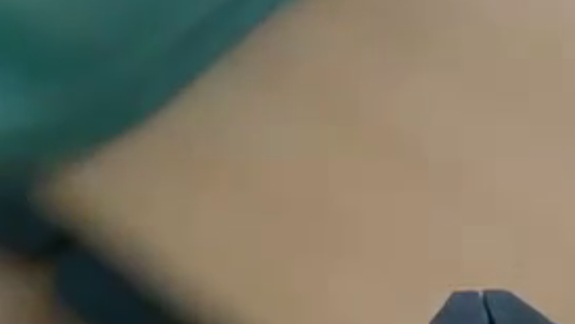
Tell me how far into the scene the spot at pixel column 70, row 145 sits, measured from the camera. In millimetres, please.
228
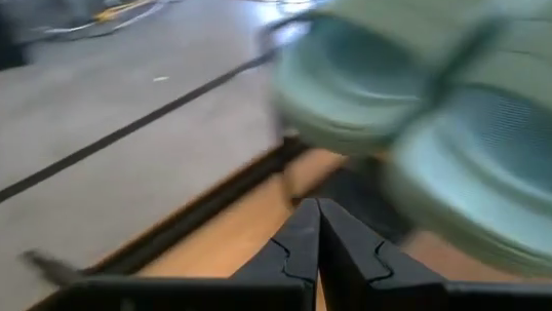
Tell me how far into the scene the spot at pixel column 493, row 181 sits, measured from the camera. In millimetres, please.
135
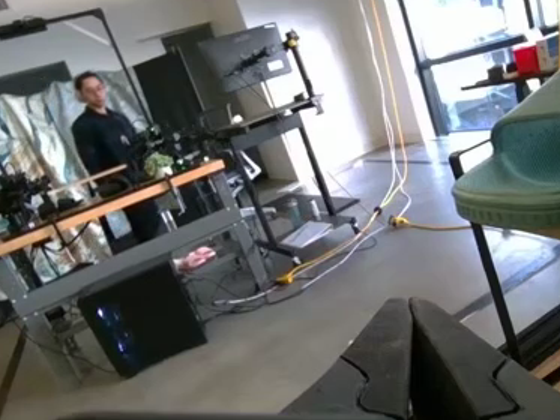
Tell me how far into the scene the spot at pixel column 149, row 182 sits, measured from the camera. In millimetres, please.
2803
